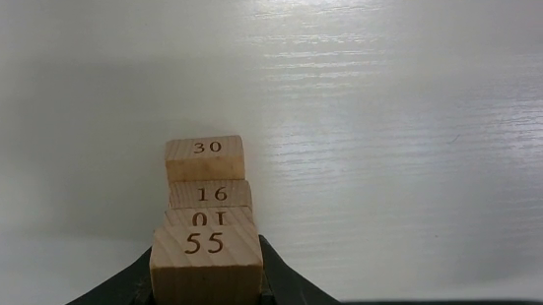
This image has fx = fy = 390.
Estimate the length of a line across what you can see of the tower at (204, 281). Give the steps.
True size ≈ 2.4 cm
Opposite edges: (152, 281), (261, 281)
Apparent size = 261 − 152 = 109 px
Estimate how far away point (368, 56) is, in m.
0.118
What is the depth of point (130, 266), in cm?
10.6
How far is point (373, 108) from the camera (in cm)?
12.7
